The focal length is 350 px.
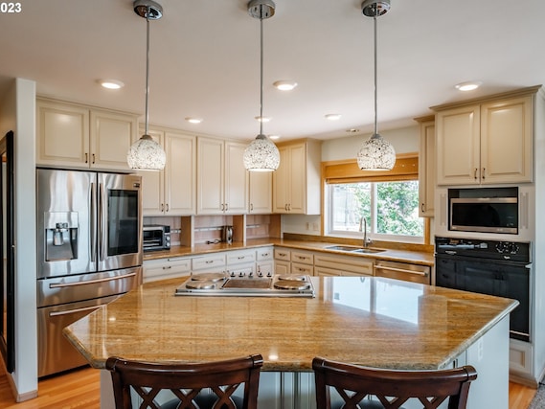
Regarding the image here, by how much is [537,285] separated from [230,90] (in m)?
2.87

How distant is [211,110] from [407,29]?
2037 mm

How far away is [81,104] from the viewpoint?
3.13 m

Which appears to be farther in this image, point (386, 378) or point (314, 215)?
point (314, 215)

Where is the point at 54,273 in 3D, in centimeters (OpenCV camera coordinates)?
(-174, 55, 289)

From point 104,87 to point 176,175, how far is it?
1566 mm

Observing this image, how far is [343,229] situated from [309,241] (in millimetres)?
538

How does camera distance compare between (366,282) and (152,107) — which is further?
(152,107)

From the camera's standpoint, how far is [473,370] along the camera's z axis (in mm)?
1003

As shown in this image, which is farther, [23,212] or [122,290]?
[122,290]

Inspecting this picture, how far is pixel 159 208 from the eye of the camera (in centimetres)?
403

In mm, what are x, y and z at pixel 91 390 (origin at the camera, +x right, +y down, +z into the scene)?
(-1404, 1444, 2794)

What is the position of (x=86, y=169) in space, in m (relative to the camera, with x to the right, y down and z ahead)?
(-1.63, -0.31, 3.17)

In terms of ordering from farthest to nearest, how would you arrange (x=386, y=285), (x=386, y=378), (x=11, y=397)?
(x=11, y=397), (x=386, y=285), (x=386, y=378)

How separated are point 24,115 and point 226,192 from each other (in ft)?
7.89

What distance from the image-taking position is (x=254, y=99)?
3.00 metres

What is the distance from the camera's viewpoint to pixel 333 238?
15.7 ft

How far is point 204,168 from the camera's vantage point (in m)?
4.43

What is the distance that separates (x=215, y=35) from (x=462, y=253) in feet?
8.51

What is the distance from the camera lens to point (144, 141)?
1899 millimetres

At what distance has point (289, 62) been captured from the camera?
2.20m

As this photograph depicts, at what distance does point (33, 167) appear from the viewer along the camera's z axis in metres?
2.67

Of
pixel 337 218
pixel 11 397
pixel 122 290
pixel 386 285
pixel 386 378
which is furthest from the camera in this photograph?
pixel 337 218
